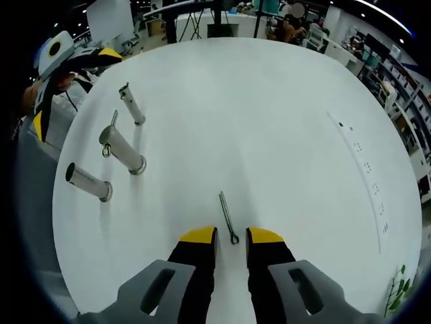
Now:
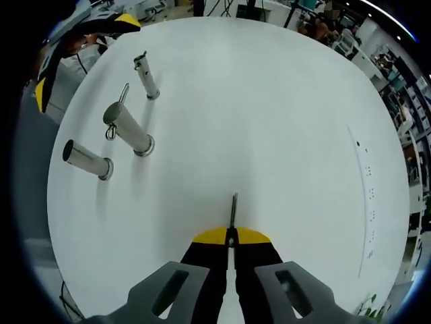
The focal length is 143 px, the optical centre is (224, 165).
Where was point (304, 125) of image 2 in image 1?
[281, 120]
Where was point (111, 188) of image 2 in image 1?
[112, 207]
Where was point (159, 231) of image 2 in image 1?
[160, 241]
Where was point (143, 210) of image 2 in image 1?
[143, 223]
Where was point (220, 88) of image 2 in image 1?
[198, 104]
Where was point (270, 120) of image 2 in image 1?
[247, 123]
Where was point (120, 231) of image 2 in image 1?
[124, 247]
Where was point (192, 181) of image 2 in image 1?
[184, 189]
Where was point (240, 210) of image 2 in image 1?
[233, 208]
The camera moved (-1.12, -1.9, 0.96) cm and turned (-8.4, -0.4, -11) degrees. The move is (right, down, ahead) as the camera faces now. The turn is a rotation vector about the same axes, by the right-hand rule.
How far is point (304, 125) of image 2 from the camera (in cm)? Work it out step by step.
Match in image 1: (281, 120)
Lens distortion: too large to triangulate
Estimated depth ≈ 16.4 cm
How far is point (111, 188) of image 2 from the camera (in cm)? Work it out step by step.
Match in image 1: (112, 207)
Lens distortion: too large to triangulate
Estimated depth ≈ 11.8 cm
